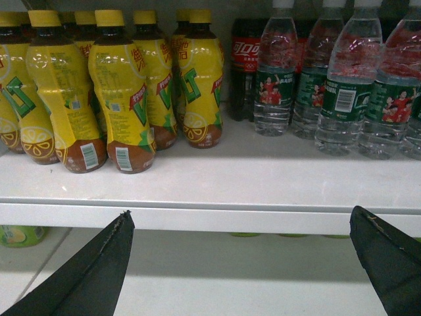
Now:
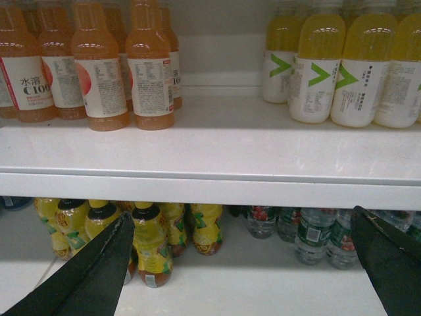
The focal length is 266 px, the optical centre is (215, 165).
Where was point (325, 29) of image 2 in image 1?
out of view
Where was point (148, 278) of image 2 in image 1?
[120, 153]
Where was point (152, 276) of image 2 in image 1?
[125, 150]
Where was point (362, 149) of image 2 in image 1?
out of view
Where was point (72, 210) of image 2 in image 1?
[9, 44]
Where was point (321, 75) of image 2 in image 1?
out of view
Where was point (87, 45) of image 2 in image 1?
out of view
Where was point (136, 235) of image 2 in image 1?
[98, 68]
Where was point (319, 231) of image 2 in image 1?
[353, 94]
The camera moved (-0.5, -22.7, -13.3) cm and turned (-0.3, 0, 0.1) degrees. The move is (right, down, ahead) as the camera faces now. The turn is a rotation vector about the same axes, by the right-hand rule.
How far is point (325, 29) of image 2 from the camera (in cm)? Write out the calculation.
In image 1: out of view, so can't triangulate
Depth by eye ≈ 37.1 cm
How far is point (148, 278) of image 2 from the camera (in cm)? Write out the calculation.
In image 1: (120, 153)
Lens distortion: small
With the camera's turn undone = (120, 153) rotated by (0.3, 0, -0.1) degrees = (120, 152)
Parallax in y = 152 − 278 = -126 px
Pixels from centre = 152 − 165 = -13 px
Depth = (focal length × move down − pixels from centre × move ahead) ÷ parallax = (266 × (-22.7) − (-13) × (-13.3)) ÷ (-126) = (-6038.2 − 172.9) ÷ (-126) = -6211.1 ÷ (-126) = 49.3 cm
